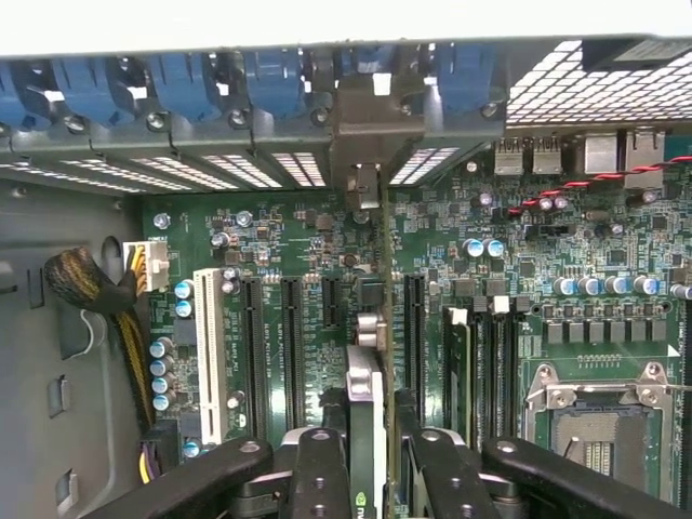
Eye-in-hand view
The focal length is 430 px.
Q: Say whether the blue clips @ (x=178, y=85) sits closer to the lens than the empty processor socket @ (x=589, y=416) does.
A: Yes
